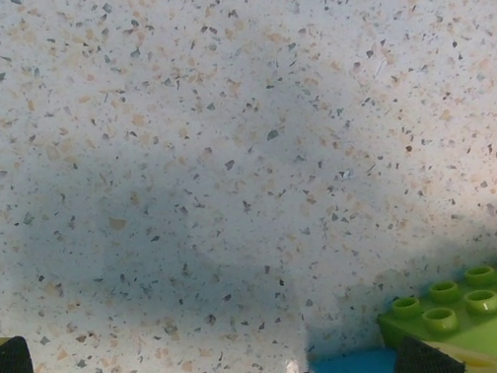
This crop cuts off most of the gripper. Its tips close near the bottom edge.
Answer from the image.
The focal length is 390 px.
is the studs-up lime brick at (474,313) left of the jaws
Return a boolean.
False
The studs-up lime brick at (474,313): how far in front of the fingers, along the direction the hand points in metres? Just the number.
0.028
